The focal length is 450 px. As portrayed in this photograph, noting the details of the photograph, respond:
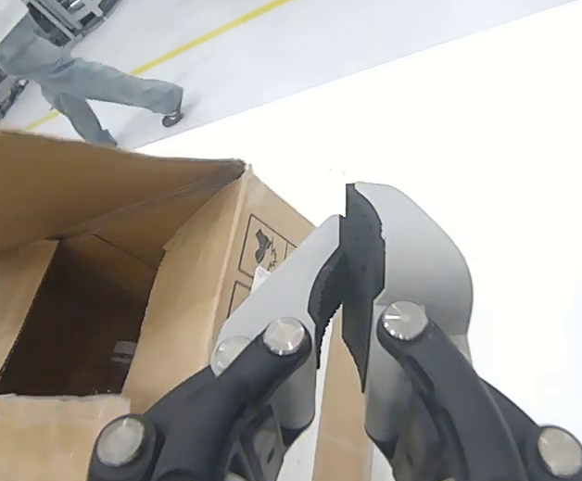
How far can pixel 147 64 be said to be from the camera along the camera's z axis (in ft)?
9.995

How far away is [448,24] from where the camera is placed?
146.3cm

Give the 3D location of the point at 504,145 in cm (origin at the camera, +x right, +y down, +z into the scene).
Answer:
(17.2, -7.8, 34.2)

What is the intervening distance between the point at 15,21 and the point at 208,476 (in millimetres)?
2311

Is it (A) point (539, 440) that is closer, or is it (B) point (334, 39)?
(A) point (539, 440)

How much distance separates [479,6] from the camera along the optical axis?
4.616 feet

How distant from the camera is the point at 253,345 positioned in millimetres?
87

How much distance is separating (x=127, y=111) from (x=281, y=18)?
3.740 ft

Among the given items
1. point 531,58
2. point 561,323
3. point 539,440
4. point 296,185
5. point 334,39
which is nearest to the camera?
point 539,440

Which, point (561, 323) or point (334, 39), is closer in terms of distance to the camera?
point (561, 323)

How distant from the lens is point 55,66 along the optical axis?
2.008 metres

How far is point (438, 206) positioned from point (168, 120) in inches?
86.53

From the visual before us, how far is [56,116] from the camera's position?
3.617 m

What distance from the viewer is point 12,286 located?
35.7 centimetres

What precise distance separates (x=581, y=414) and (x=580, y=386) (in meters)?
0.015

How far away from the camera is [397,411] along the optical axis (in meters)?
0.089

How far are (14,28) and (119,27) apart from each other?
2395 millimetres

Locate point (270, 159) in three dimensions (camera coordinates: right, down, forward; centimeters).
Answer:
(-2.9, -9.6, 53.1)

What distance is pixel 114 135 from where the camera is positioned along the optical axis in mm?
2708

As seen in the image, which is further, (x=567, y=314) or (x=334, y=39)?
(x=334, y=39)

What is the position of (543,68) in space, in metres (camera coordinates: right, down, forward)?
(0.218, -0.152, 0.353)

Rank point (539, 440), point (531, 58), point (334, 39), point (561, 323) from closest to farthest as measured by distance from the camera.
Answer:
1. point (539, 440)
2. point (561, 323)
3. point (531, 58)
4. point (334, 39)

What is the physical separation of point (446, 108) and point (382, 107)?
0.079 m
